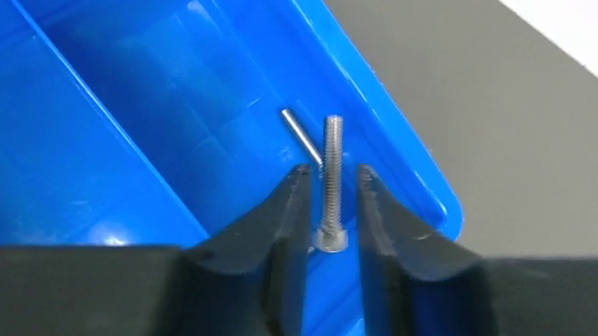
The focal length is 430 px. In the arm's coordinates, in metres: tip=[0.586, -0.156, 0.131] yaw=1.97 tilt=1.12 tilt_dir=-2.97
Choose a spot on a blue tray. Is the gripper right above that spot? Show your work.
Blue tray: at (148, 24)
Going straight down, the gripper lands at: (257, 185)
Gap right in the image: about -0.063 m
Gap up in the image: about 0.084 m
Image right, in the arm's axes = (cos(yaw), sin(yaw)) = (cos(1.97), sin(1.97)) = (-0.389, 0.921)
Image up, in the arm's axes = (-sin(yaw), cos(yaw)) = (-0.921, -0.389)
Move = gap right * image right + gap up * image up = -0.063 * (-0.389, 0.921) + 0.084 * (-0.921, -0.389) = (-0.053, -0.091) m
New position = tip + move = (0.586, -0.156) + (-0.053, -0.091) = (0.533, -0.247) m
Length of the move = sqrt((-0.053)^2 + (-0.091)^2) = 0.105 m
Lined up (within 0.02 m)? 0.105 >= 0.02, so no
